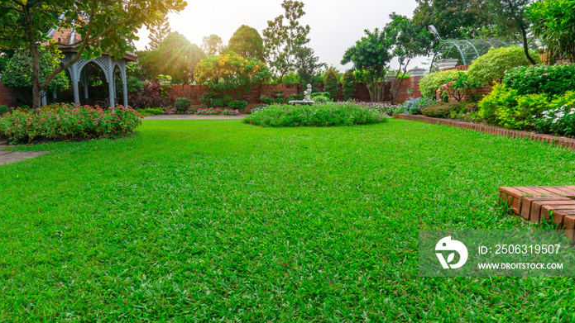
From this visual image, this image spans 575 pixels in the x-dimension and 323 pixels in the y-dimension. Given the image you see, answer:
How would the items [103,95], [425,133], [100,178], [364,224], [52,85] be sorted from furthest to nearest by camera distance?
[103,95] > [52,85] > [425,133] > [100,178] > [364,224]

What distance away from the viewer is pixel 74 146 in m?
5.75

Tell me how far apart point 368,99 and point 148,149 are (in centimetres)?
1646

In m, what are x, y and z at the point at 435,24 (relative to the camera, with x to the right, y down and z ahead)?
(10.86, -10.07, 24.34)

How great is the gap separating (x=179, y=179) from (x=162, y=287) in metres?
2.00

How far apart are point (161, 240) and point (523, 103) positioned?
6.07 metres

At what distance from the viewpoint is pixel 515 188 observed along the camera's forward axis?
246cm

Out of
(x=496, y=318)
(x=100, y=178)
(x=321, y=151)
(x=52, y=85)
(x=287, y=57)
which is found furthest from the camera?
(x=287, y=57)

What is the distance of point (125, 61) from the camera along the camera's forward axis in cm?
1473

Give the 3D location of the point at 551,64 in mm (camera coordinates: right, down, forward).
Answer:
(5627, -2082, 7073)

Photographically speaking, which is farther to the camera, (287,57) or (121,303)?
(287,57)

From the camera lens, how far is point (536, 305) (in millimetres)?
1484

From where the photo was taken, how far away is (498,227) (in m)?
2.17

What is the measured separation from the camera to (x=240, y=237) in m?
2.22

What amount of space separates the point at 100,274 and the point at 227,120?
10.7 meters

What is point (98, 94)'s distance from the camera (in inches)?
674

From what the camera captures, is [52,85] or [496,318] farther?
[52,85]

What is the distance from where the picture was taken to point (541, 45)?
789cm

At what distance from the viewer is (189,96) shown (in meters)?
19.6

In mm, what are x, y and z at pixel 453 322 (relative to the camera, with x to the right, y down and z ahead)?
(716, 695, 1428)

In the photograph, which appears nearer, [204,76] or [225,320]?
[225,320]

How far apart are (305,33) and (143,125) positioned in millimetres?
22206

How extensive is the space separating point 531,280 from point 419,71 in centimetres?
1468
